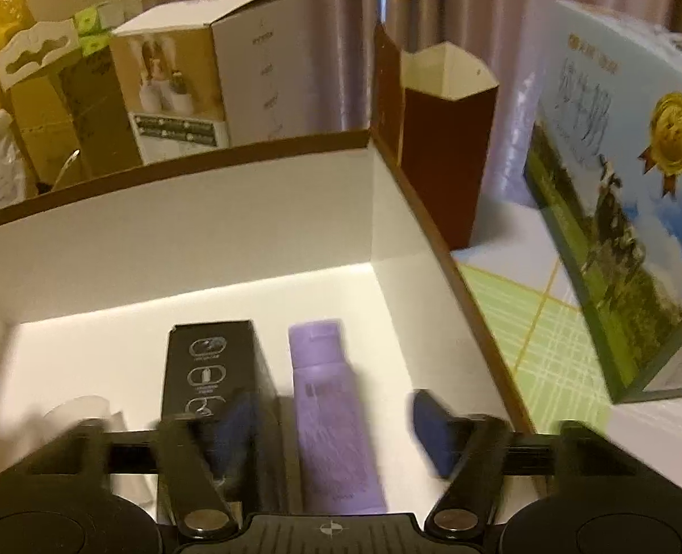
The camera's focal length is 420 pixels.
[request] The purple bottle at pixel (335,414) is how far from the camera?
(A) 21.8 cm
(B) 11.5 cm
[reply] A
[request] The spot at (293,380) is how far from the camera?
(A) 52.2 cm
(B) 24.0 cm
[reply] B
[request] The spot at (667,250) is how far from the camera?
(A) 9.7 cm
(B) 34.4 cm
(C) 18.3 cm
[reply] C
